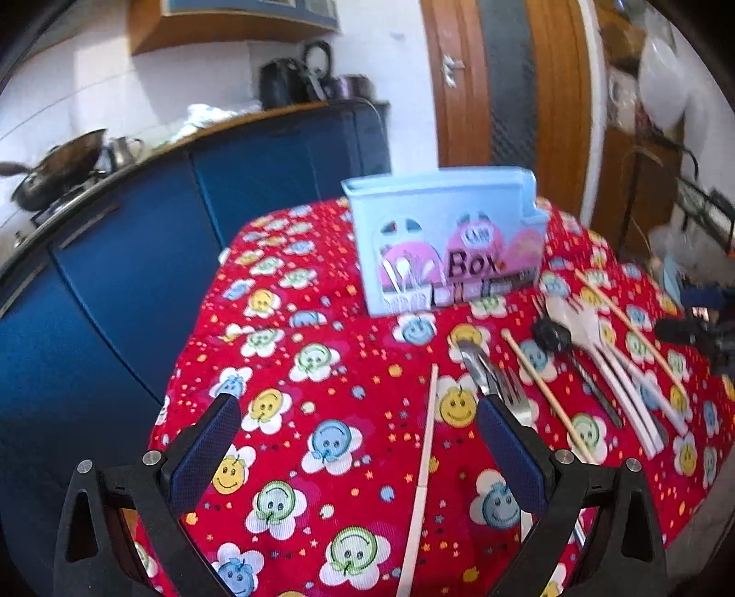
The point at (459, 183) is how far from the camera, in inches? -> The camera is 7.4 in from the point at (459, 183).
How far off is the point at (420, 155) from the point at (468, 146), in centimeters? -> Roughly 29.3 cm in a straight line.
